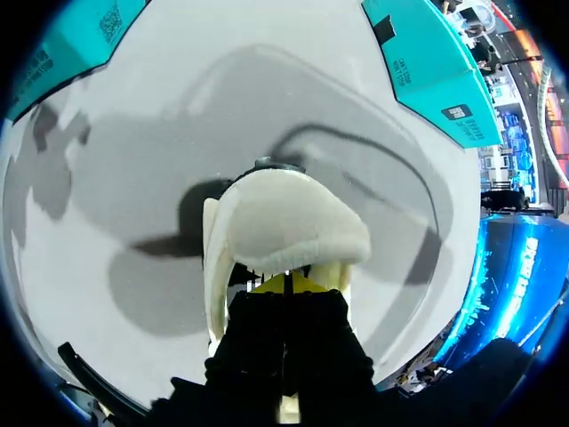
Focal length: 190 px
(1) is the surface at <193, 270> more distant from the lens than the surface at <441, 252>
(yes/no)
Solution: no
(2) Say the depth of the surface at <220, 147>. Tell me briefly.
Solution: 14.9 cm or so.
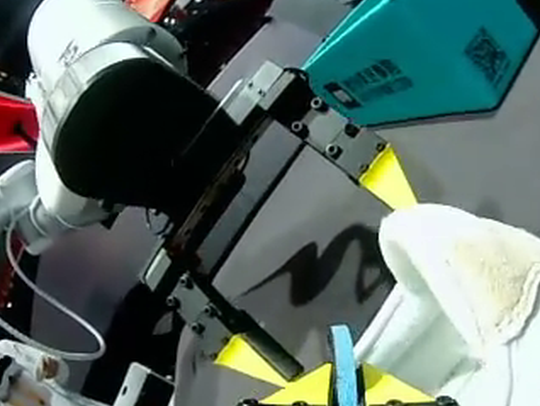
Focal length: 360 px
(3) is the surface at <337, 101> more distant from the lens than the surface at <241, 286>
(yes/no)
Solution: no
(4) Say the depth of the surface at <348, 267>. Tell me briefly.
Solution: 34.7 cm or so.
